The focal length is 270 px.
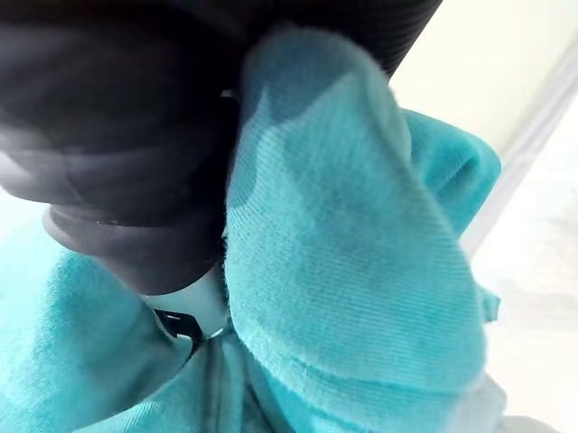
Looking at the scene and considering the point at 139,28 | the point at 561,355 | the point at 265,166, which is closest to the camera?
the point at 139,28

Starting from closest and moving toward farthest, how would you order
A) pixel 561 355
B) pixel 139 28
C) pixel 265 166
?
pixel 139 28 < pixel 265 166 < pixel 561 355

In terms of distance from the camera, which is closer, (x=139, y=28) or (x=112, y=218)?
(x=139, y=28)

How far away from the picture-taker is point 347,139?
0.047 metres

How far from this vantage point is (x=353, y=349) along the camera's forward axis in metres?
0.071

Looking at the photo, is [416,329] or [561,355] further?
[561,355]

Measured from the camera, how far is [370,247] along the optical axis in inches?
2.26

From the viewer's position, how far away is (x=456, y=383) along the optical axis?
73 millimetres

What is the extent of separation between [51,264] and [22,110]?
0.158 ft

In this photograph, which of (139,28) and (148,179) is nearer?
(139,28)

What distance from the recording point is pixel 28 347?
68 mm

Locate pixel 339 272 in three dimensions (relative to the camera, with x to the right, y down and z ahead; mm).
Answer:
(14, 11, 63)

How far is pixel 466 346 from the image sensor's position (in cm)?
7.2

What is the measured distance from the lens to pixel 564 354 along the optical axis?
18.6 cm

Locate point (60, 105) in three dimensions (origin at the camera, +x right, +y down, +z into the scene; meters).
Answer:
(-0.033, -0.018, 0.041)

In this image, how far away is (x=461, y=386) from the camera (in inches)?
2.85

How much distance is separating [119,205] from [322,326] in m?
0.060

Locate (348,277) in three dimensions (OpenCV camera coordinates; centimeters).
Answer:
(1.6, 1.2, 6.3)

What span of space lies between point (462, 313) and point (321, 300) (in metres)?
0.035

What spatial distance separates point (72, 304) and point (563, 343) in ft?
0.942

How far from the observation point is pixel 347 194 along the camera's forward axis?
0.057 m

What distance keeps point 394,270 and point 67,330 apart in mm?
83
